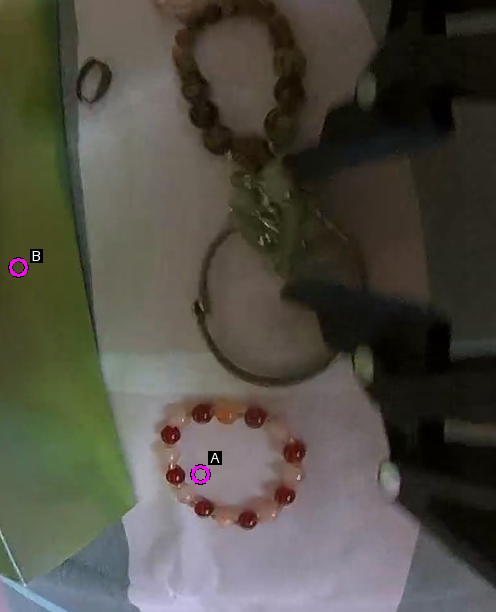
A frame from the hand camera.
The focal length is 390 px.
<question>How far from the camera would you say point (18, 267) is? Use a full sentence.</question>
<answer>Seen from the camera, point (18, 267) lies at a depth of 121 mm.</answer>
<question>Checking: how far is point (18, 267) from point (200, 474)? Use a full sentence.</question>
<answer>Measured point to point, point (18, 267) and point (200, 474) are 105 mm apart.</answer>
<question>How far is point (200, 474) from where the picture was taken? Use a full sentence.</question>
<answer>Seen from the camera, point (200, 474) lies at a depth of 148 mm.</answer>
